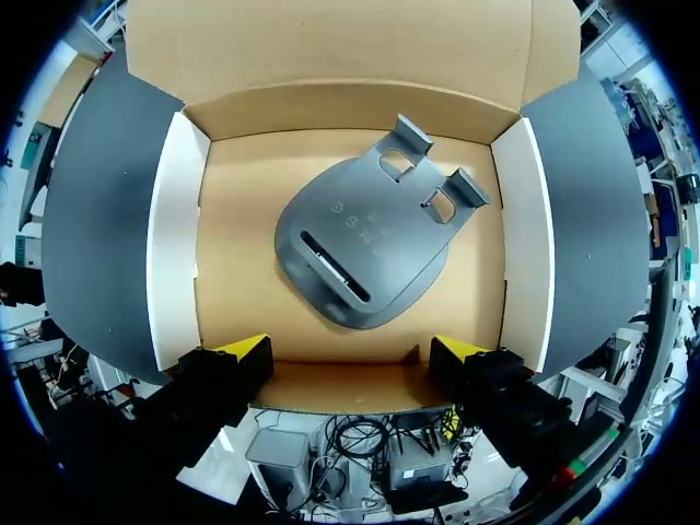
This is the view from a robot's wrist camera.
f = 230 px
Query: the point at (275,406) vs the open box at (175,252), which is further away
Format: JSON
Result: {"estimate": "open box at (175,252)"}
